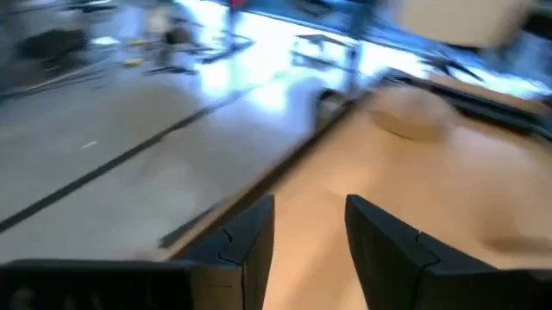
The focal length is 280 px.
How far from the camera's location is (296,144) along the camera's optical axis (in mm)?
436

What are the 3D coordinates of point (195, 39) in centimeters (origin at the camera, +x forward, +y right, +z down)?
(232.3, -69.6, -99.2)

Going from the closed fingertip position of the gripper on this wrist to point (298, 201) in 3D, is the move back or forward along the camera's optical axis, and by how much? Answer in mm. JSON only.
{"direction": "forward", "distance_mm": 263}

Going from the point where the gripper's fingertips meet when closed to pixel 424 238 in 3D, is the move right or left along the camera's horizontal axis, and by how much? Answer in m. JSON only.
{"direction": "right", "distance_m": 0.026}

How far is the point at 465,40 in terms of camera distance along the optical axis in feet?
1.21

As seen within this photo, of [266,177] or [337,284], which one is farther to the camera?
[266,177]

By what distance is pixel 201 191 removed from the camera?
149.6 cm

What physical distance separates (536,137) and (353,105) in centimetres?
35.4

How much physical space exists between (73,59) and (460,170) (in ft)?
10.17

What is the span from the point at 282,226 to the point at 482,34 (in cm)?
35.9

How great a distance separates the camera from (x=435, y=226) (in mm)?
358

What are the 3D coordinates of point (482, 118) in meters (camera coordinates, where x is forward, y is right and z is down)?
(0.565, 0.417, -0.080)

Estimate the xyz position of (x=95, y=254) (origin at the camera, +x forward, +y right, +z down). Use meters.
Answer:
(1.184, -0.785, 0.415)

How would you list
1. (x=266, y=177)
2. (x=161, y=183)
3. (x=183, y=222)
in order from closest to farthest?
(x=266, y=177) < (x=183, y=222) < (x=161, y=183)

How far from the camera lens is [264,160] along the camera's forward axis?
5.649ft

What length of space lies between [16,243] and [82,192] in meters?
0.32

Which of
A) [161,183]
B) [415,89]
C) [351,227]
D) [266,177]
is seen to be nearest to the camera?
[351,227]

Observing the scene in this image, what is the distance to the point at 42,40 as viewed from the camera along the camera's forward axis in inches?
91.45

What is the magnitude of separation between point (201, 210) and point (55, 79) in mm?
1884

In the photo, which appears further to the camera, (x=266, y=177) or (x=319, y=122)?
(x=319, y=122)

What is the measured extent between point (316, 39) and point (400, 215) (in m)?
2.93

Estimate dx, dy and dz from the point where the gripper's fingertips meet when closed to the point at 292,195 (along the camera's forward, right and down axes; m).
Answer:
(0.268, 0.009, 0.033)

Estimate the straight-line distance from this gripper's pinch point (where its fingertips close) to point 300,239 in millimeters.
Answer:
232

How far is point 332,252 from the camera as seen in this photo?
319 mm

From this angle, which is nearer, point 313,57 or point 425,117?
point 425,117

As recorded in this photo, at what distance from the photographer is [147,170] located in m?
1.57

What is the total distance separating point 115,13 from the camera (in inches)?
124.02
